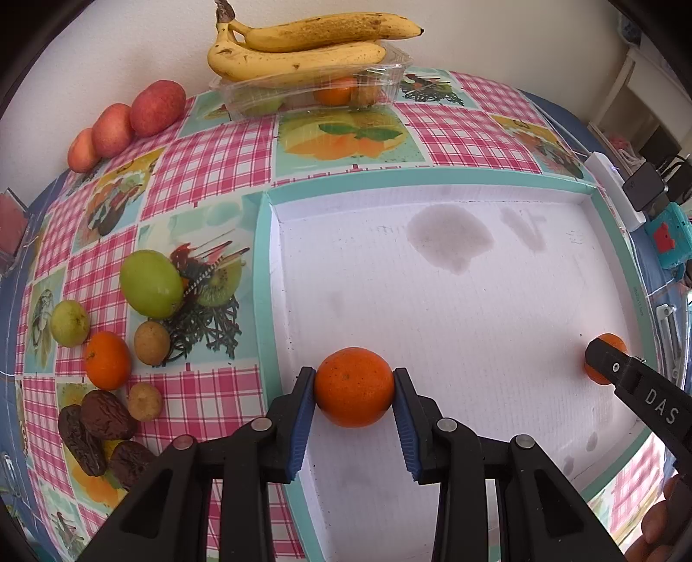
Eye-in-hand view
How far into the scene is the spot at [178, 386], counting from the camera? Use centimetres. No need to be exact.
13 centimetres or so.
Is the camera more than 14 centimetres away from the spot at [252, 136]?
yep
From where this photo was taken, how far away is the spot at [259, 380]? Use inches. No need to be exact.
The spot at [259, 380] sits about 5 inches away.
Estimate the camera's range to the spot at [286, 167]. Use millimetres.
I'd say 173 millimetres.
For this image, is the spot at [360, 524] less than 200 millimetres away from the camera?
yep
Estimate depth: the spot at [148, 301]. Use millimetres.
It's about 120 millimetres away.
